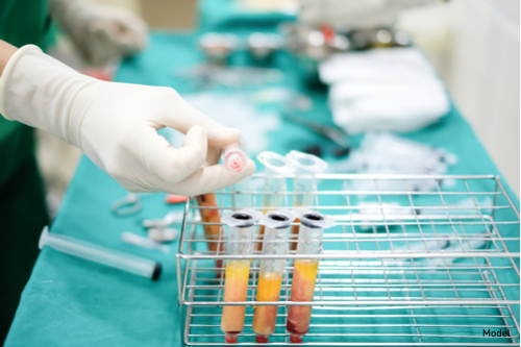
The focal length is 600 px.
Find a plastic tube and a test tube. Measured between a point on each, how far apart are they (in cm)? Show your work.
Plastic tube: pixel (305, 271), depth ≈ 43.9 cm
Test tube: pixel (237, 270), depth ≈ 43.9 cm
Difference in the image plane ≈ 5.0 cm
Depth difference = 43.9 - 43.9 = 0.0 cm
Total distance = sqrt(difference in the image plane^2 + depth difference^2) = sqrt(5.0^2 + 0.0^2) = 5.0 cm
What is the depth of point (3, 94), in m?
0.48
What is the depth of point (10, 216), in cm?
65.6
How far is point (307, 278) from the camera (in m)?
0.44
